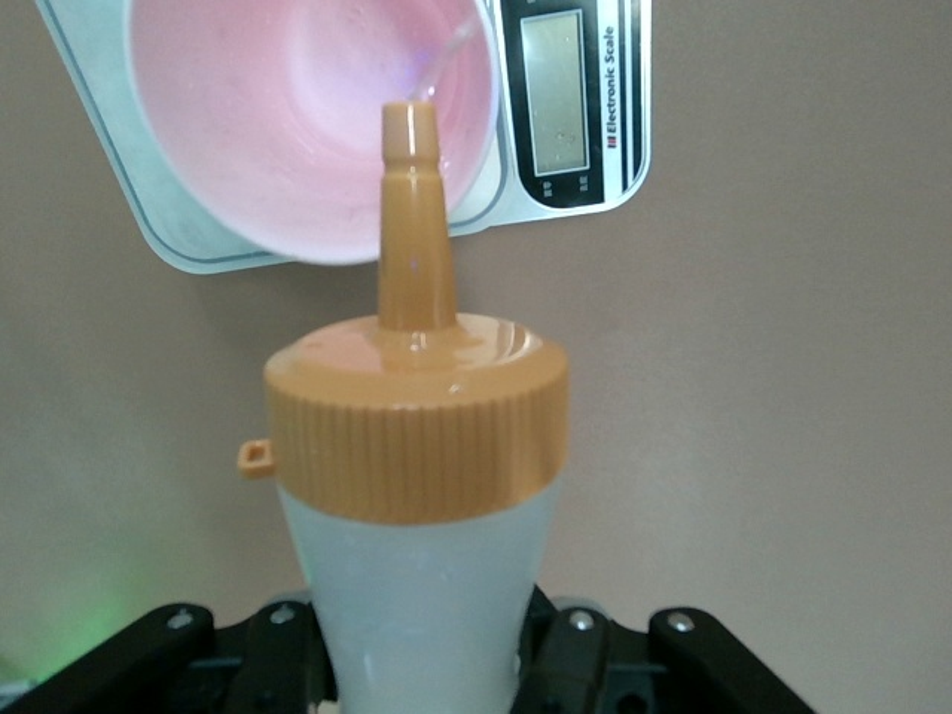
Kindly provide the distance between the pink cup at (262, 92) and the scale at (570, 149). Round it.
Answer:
roughly 4 inches
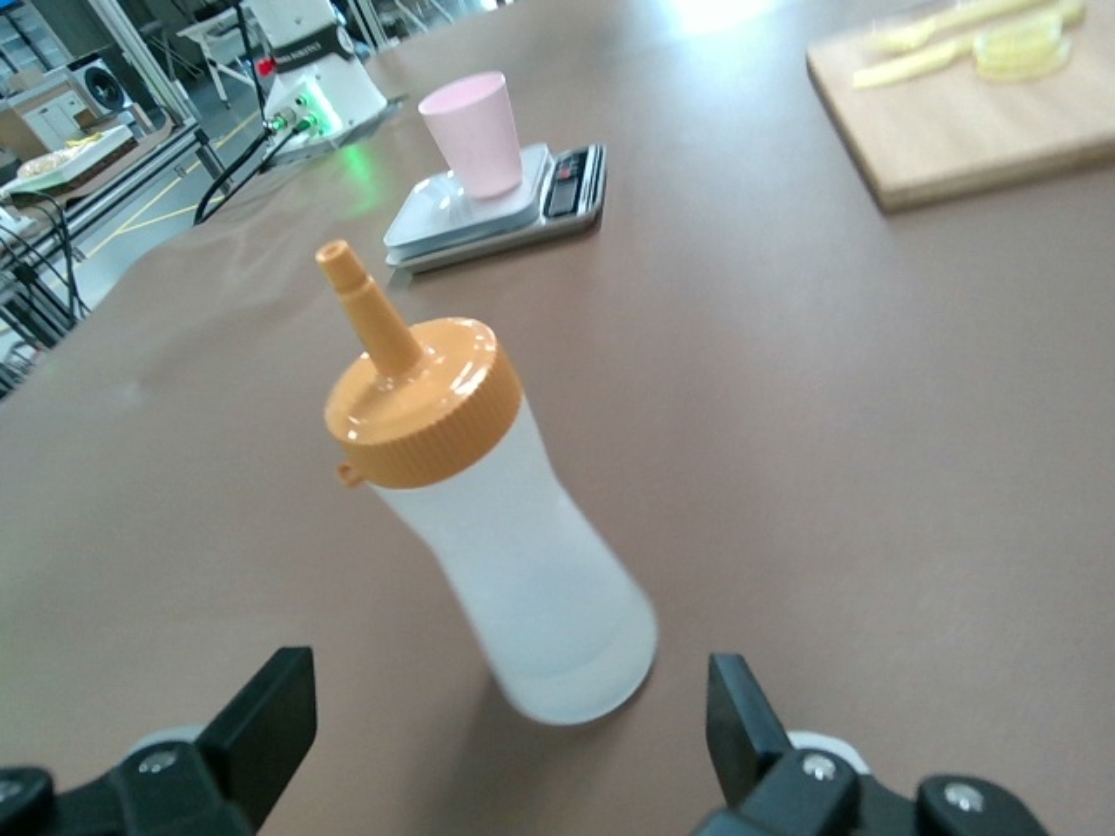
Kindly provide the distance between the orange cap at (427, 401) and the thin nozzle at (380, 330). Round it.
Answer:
roughly 1 inch
